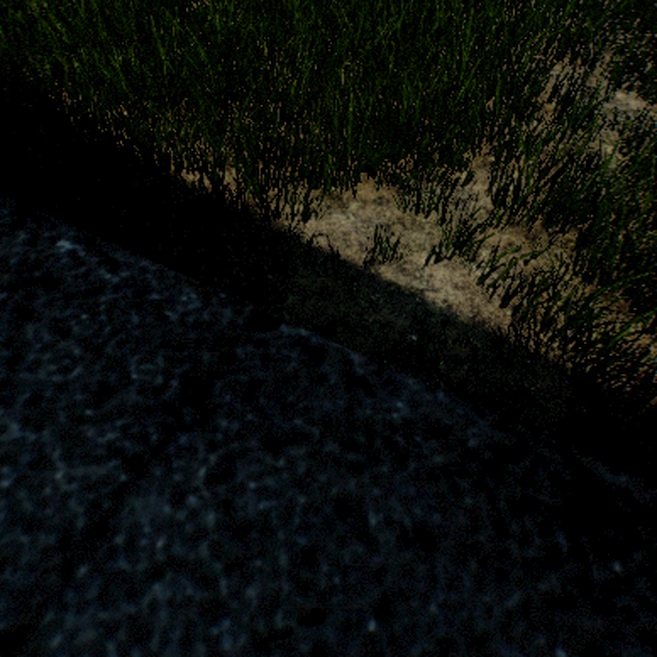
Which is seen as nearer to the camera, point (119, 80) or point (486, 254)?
point (486, 254)

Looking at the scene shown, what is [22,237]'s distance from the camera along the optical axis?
2691 millimetres

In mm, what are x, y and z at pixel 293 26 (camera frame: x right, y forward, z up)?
(-340, 4993, 3021)

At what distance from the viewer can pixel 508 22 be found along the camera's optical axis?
5.27 m

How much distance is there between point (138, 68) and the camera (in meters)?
4.18

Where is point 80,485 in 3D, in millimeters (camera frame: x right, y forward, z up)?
(-897, 2055, -544)

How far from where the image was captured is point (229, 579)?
1.92 meters

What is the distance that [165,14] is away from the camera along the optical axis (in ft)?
16.0

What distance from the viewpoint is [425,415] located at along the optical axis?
7.53ft

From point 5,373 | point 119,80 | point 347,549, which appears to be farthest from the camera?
point 119,80

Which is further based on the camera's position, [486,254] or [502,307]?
[486,254]

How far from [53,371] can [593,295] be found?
9.64ft

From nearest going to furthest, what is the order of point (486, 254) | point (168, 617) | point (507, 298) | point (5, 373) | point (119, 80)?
point (168, 617), point (5, 373), point (507, 298), point (486, 254), point (119, 80)

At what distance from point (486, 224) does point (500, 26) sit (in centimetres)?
302

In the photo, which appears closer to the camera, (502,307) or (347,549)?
(347,549)

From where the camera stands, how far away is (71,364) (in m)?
2.32

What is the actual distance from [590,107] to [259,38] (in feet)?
9.77

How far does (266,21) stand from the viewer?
4975 mm

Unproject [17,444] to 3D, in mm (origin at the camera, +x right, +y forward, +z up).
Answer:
(-1173, 2120, -417)

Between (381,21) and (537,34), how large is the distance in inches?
65.6

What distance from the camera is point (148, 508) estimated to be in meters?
2.03

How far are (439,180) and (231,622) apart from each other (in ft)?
10.6

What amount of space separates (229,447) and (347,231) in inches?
81.5
